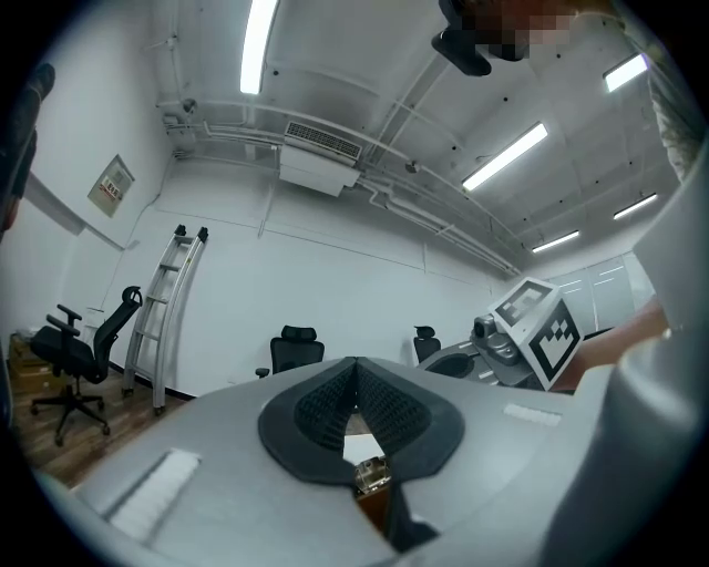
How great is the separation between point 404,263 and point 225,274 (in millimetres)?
3814

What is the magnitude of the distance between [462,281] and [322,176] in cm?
488.5

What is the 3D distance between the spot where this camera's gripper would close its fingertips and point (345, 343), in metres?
3.084

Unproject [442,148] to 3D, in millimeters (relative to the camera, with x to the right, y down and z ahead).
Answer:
(1898, -2937, 2909)

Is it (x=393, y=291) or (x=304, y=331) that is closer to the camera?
(x=304, y=331)

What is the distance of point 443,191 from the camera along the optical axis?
4.079m

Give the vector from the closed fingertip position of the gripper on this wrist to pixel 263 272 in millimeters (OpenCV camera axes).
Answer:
(-1675, -184, 2611)

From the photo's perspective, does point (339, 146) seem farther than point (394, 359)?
No

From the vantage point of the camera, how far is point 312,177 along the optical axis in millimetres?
2914

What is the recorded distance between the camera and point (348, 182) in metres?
2.984

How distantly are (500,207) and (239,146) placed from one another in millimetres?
7557

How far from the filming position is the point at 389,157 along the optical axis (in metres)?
3.329

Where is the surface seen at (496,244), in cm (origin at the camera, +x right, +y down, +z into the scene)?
(574.1, -149.2, 562.2)

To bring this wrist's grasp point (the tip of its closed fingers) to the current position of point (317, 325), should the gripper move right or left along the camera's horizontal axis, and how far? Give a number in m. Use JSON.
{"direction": "left", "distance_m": 0.718}

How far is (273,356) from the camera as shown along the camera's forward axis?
1.991 metres

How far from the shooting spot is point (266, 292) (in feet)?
8.726

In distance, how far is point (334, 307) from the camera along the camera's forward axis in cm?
306.9

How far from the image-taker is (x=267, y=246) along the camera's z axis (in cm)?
286.2

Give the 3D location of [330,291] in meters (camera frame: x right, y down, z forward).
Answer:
(-0.505, 0.218, 3.123)

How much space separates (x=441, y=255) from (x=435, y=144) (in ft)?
9.822

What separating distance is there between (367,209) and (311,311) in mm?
2809

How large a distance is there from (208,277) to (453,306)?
18.785ft

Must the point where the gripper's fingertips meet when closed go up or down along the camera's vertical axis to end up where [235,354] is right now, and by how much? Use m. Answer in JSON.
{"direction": "down", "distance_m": 1.152}

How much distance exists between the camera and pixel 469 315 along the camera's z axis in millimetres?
4546
